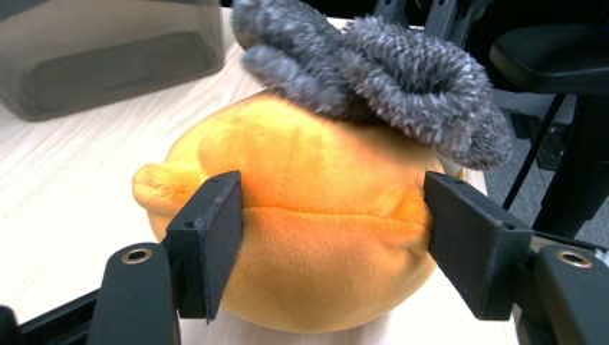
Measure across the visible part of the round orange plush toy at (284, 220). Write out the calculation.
Physical size ≈ 7.3 cm
Edge pixels: (253, 322), (317, 117)
Apparent size = √((317 − 253)² + (322 − 117)²) = 215 px
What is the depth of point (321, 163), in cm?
9.2
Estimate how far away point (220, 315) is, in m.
0.17
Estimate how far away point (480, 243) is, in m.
0.07
